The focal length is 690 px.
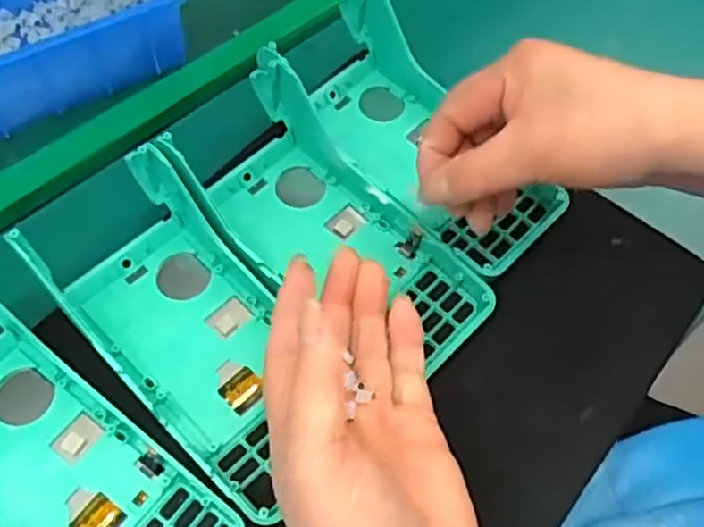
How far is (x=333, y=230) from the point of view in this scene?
1.221 feet

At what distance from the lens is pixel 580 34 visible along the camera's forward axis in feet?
1.992

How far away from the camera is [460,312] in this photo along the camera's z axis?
0.354 metres

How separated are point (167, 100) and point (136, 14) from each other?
0.192 ft

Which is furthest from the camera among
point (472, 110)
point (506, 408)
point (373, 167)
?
point (373, 167)

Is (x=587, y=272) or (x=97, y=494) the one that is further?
(x=587, y=272)

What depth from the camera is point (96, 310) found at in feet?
1.110

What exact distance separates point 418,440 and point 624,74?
170mm

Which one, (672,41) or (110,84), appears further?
(672,41)

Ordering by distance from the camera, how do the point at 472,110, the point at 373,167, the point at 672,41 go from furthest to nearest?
1. the point at 672,41
2. the point at 373,167
3. the point at 472,110

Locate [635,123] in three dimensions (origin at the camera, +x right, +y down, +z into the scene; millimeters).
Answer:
(111, -55, 271)

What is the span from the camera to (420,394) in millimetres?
287

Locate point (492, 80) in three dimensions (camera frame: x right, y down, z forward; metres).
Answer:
(0.060, -0.078, 0.294)

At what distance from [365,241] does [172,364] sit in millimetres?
117

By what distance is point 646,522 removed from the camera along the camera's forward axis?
0.341 meters

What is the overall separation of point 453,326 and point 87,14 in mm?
285

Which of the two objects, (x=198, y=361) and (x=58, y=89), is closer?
(x=198, y=361)

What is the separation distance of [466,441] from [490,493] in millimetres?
25

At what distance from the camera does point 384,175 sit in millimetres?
374

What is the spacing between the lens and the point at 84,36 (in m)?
0.363

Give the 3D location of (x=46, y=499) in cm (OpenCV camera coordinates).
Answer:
(-13.0, 10.1, 29.5)

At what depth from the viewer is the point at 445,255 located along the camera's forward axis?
353 mm

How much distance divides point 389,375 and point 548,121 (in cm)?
12.3
